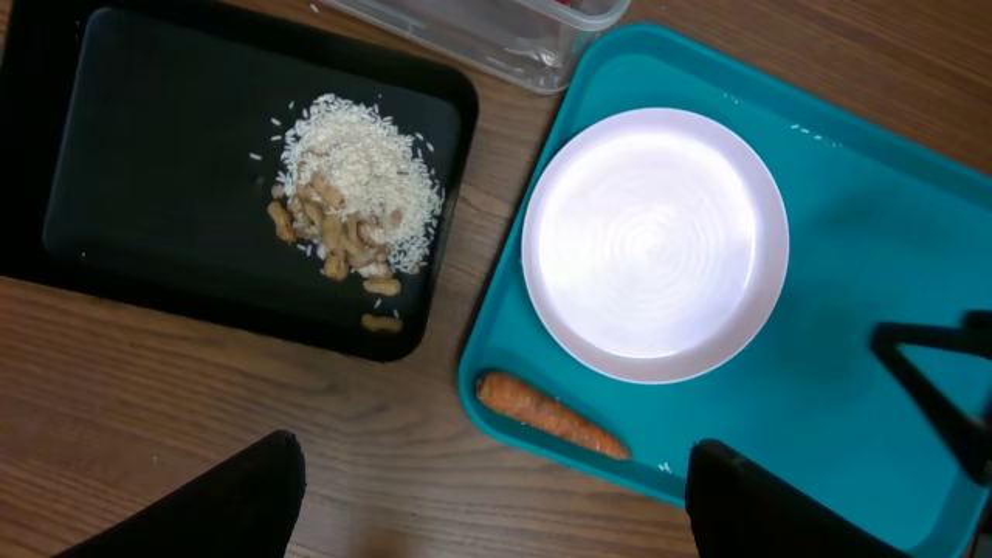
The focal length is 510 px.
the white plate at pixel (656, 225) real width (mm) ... 185
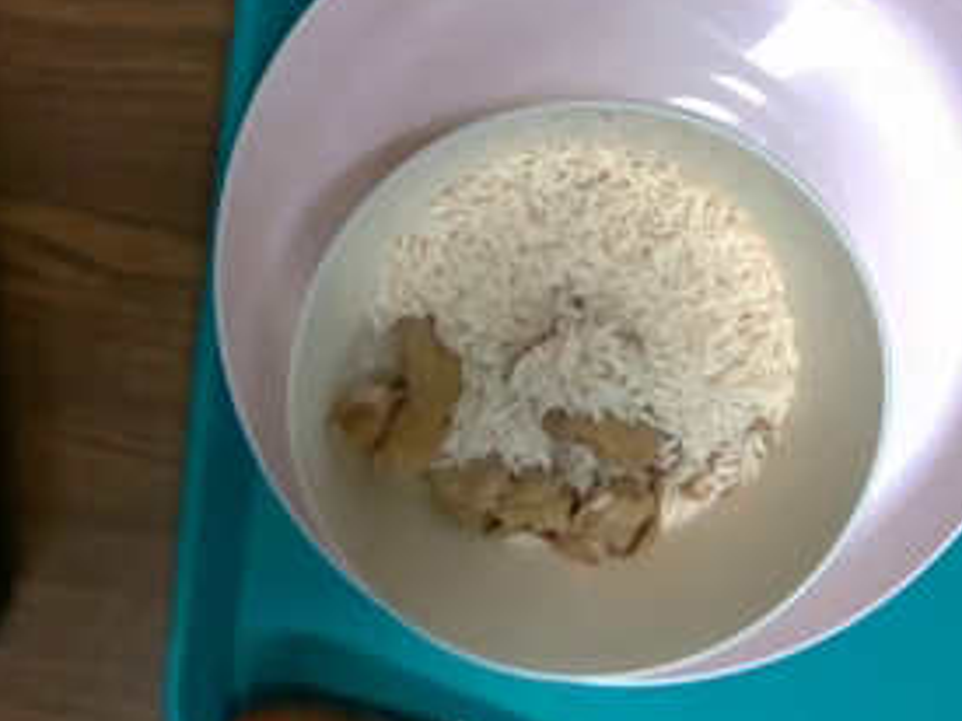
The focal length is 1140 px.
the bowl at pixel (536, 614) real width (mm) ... 121
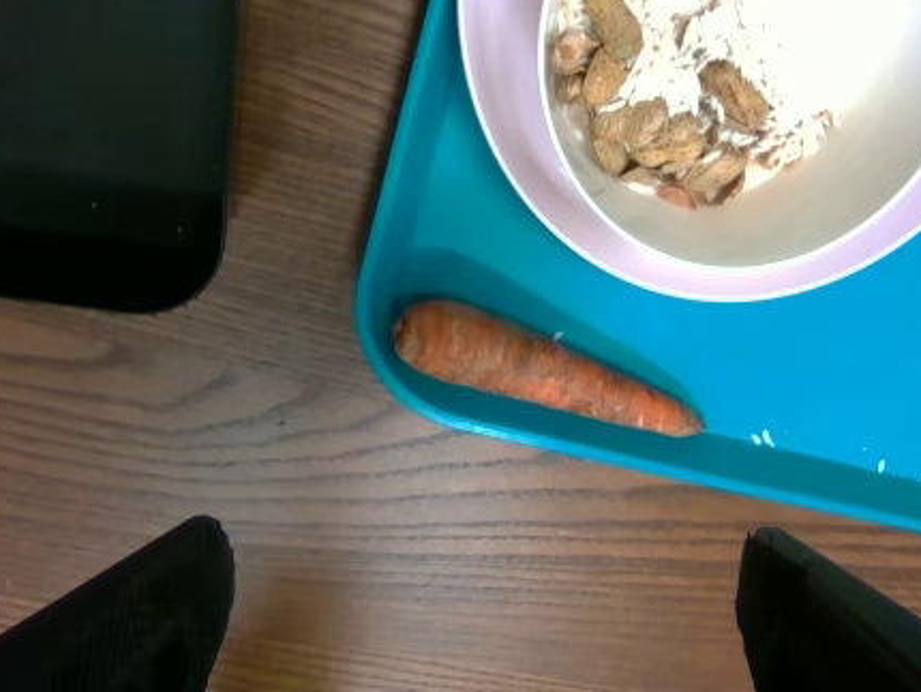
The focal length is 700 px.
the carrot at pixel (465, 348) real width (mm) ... 22
